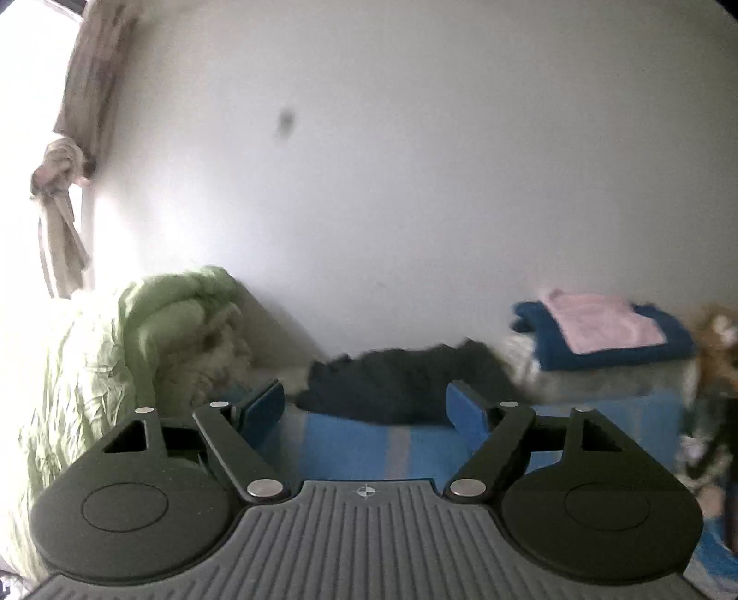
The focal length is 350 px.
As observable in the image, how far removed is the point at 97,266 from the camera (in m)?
1.03

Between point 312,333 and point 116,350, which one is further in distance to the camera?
point 312,333

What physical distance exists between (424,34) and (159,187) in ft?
3.23

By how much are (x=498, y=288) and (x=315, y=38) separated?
94.6 cm

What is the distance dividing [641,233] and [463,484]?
1130mm

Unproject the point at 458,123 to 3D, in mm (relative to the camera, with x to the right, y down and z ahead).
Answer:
(255, -509, 817)

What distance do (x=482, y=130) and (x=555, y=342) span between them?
1.934 feet

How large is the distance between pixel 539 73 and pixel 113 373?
1250 millimetres

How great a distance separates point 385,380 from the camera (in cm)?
70.8

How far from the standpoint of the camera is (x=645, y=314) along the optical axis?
70.9 centimetres

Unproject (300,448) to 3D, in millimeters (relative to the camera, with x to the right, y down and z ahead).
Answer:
(-122, 262, 604)

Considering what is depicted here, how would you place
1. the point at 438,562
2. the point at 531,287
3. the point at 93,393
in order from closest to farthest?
1. the point at 438,562
2. the point at 93,393
3. the point at 531,287

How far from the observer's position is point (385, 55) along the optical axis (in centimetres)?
80.5

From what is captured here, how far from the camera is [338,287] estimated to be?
932 millimetres

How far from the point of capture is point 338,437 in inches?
24.26

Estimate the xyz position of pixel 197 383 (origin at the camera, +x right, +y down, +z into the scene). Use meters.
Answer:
(-0.339, 0.149, 0.623)

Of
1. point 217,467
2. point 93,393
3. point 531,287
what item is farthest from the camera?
point 531,287

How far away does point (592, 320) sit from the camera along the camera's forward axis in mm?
672

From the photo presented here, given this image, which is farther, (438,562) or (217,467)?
(217,467)

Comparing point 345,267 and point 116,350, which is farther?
point 345,267

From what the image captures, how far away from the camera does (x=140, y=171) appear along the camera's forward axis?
0.96 m

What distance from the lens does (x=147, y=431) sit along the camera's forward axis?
0.07 m

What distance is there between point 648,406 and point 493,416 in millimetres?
803
